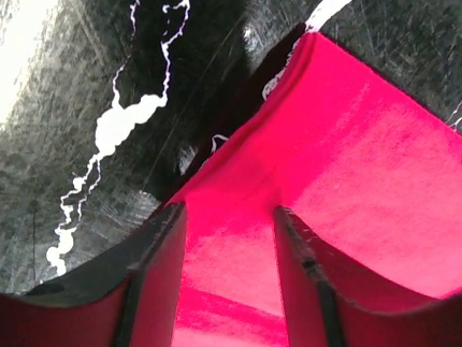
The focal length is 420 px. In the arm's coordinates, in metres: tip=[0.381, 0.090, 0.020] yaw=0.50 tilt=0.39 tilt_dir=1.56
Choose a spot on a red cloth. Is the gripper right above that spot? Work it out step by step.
Red cloth: pixel (338, 147)
Spot straight below the gripper: (226, 208)
Error right in the picture ~ 0.039 m
Error up in the picture ~ 0.023 m
Picture right, in the arm's axes = (cos(yaw), sin(yaw)) = (cos(0.50), sin(0.50)) = (0.878, 0.479)
Picture up, in the arm's axes = (-sin(yaw), cos(yaw)) = (-0.479, 0.878)
Move = error right * picture right + error up * picture up = 0.039 * (0.878, 0.479) + 0.023 * (-0.479, 0.878) = (0.023, 0.039) m
Goal = tip + move = (0.381, 0.090) + (0.023, 0.039) = (0.404, 0.129) m
Length of the move = sqrt(0.023**2 + 0.039**2) = 0.045 m
Lined up (within 0.02 m)? 0.045 >= 0.02, so no
